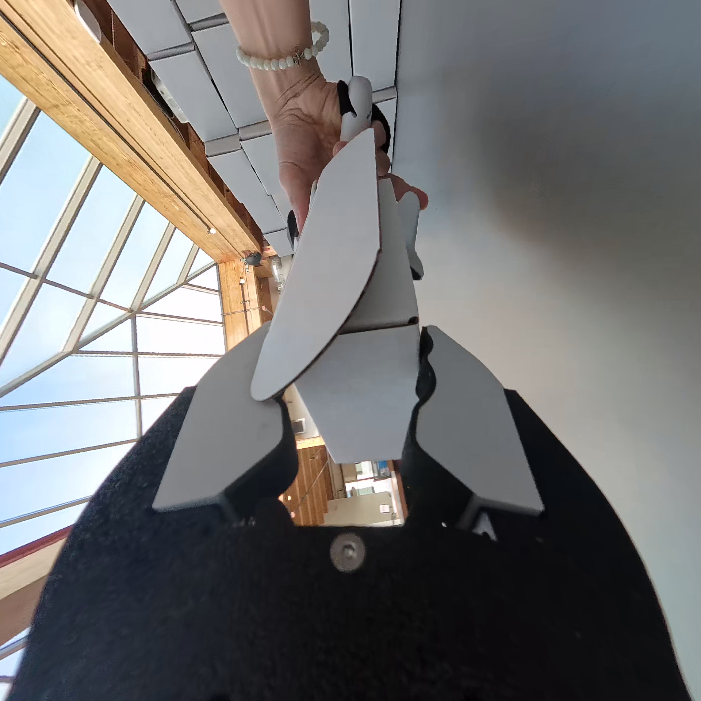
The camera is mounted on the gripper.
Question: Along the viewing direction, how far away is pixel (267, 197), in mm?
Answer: 516 mm

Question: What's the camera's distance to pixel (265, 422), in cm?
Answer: 7.7 cm

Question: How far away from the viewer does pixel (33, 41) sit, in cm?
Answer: 292.6 cm

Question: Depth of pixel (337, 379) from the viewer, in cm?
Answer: 12.7 cm

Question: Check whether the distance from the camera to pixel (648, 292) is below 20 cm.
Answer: yes

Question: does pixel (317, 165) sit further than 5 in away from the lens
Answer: yes

